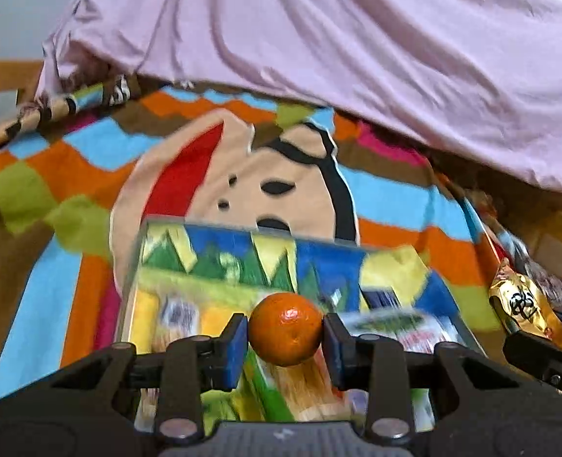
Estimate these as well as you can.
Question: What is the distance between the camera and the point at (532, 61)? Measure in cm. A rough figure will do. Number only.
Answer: 53

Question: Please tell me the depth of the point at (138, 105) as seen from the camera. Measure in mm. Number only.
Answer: 505

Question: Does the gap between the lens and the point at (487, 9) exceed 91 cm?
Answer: no

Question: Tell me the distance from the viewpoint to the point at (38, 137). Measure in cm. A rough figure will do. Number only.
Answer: 40

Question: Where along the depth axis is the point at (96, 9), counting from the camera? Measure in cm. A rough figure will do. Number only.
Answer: 55

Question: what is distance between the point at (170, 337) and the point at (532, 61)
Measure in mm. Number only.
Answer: 760

